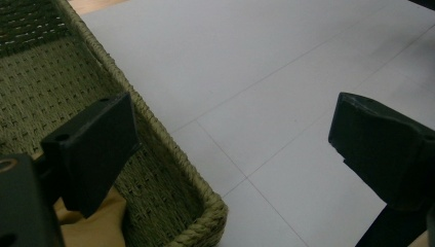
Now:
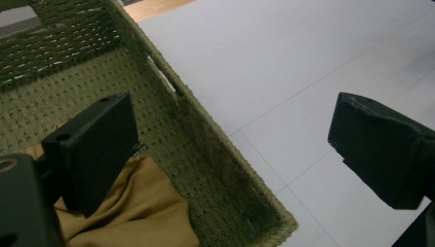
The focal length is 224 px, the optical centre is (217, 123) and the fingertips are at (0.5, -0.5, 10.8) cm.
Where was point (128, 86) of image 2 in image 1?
[71, 77]
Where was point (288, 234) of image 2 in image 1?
[213, 221]
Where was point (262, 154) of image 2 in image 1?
[219, 145]
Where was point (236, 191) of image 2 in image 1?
[183, 186]
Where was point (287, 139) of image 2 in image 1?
[249, 127]
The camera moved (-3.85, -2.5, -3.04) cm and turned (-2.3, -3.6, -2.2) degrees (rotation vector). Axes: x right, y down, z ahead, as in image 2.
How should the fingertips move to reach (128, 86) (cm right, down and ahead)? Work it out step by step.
Match in image 1: (71, 77)
Lens distortion: small
Corrected for the turn = (71, 77) rotated by (2.3, 3.6, 2.2) degrees = (91, 64)
Shift in x = 91 - 128 = -37 px
Pixels from centre = 91 - 217 = -126 px
Depth = (focal length * move right - pixels from centre * move ahead) / shift = (224 * (-3.85) - (-126) * (-3.04)) / (-37) = (-862.4 - 383.04) / (-37) = -1245.44 / (-37) = 33.7 cm
Right of the camera = (x - centre x) * depth / focal length = (128 - 217) * 33.7 / 224 = -13.4 cm
Down from the camera = (y - centre y) * depth / focal length = (86 - 123) * 33.7 / 224 = -5.6 cm
Offset = (right, down, depth) - fingertips = (-13.4, -5.6, 33.7) - (0.5, -0.5, 10.8) = (-13.9, -5.1, 22.9) cm
Would the fingertips close on that exact spot? no
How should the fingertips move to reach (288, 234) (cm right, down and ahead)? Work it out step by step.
Match in image 1: (213, 221)
Lens distortion: small
Corrected for the turn = (213, 221) rotated by (2.3, 3.6, 2.2) degrees = (223, 211)
Shift in x = 223 - 288 = -65 px
Pixels from centre = 223 - 217 = 6 px
Depth = (focal length * move right - pixels from centre * move ahead) / shift = (224 * (-3.85) - 6 * (-3.04)) / (-65) = (-862.4 - (-18.24)) / (-65) = -844.16 / (-65) = 13.0 cm
Right of the camera = (x - centre x) * depth / focal length = (288 - 217) * 13.0 / 224 = 4.1 cm
Down from the camera = (y - centre y) * depth / focal length = (234 - 123) * 13.0 / 224 = 6.4 cm
Offset = (right, down, depth) - fingertips = (4.1, 6.4, 13.0) - (0.5, -0.5, 10.8) = (3.6, 6.9, 2.2) cm
Would the fingertips close on that exact spot? no
